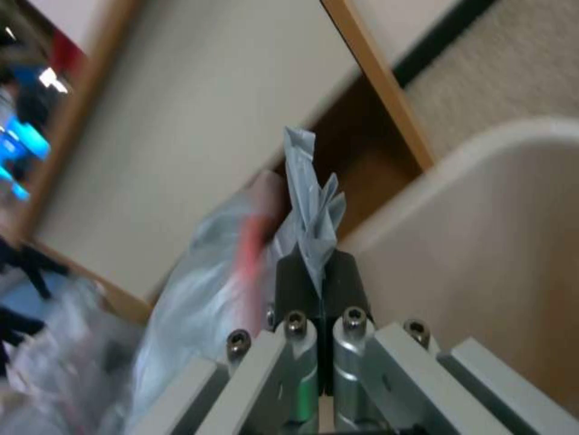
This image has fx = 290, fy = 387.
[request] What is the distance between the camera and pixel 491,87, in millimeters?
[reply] About 493 mm.
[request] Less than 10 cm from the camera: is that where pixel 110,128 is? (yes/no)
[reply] No.
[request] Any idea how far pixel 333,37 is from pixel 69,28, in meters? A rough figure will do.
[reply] About 0.58 m.
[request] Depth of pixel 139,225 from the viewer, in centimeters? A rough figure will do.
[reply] About 36 cm.
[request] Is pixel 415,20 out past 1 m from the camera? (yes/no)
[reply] No.
